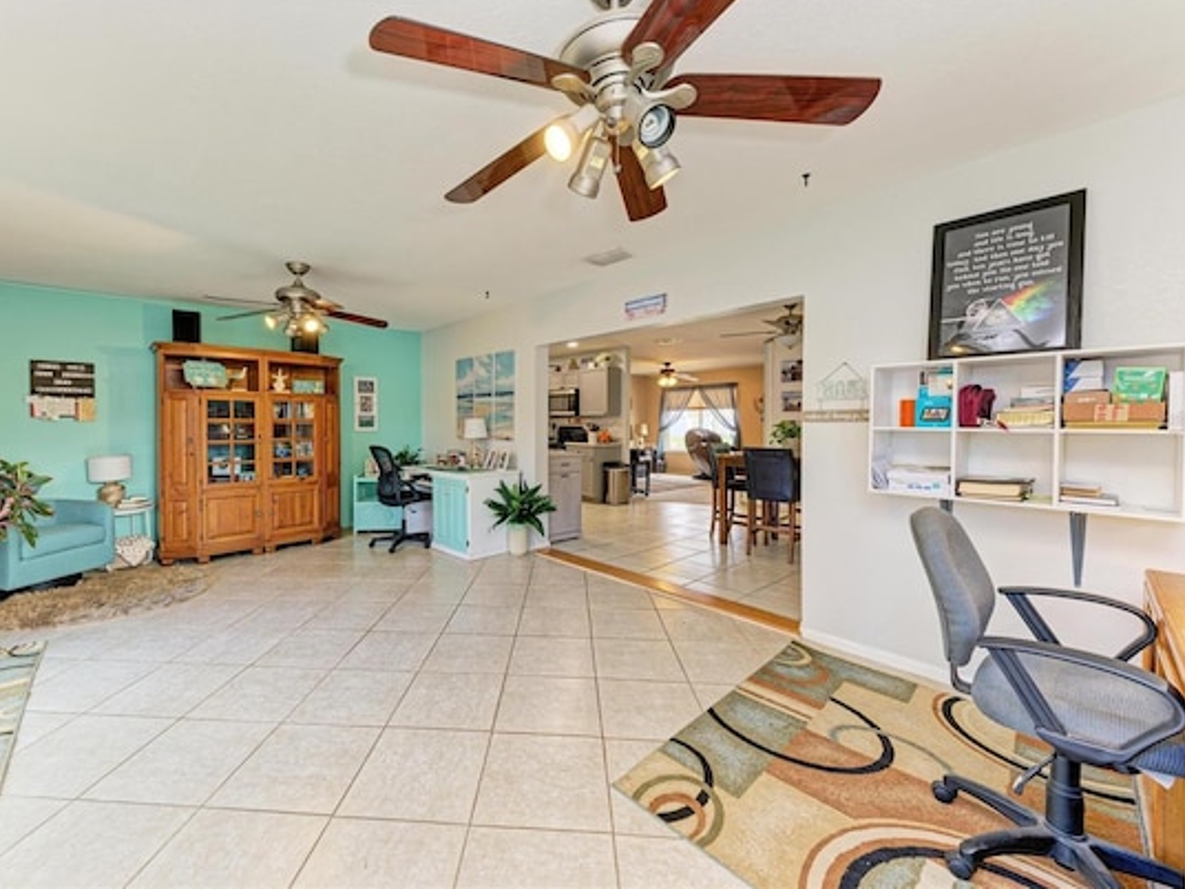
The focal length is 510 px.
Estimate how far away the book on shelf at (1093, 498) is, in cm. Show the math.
Endpoints: (1059, 497), (1119, 500)
Actual size: about 24.6 cm
Apparent size = sqrt((1119 - 1059)^2 + (500 - 497)^2) = 60 px
Distance from the camera = focal length * actual size / apparent size = 510 * 24.6 / 60 = 209.1 cm
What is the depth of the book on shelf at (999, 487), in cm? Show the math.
Endpoints: (955, 488), (1032, 489)
Actual size: about 34.8 cm
Apparent size = sqrt((1032 - 955)^2 + (489 - 488)^2) = 77 px
Distance from the camera = focal length * actual size / apparent size = 510 * 34.8 / 77 = 230.5 cm
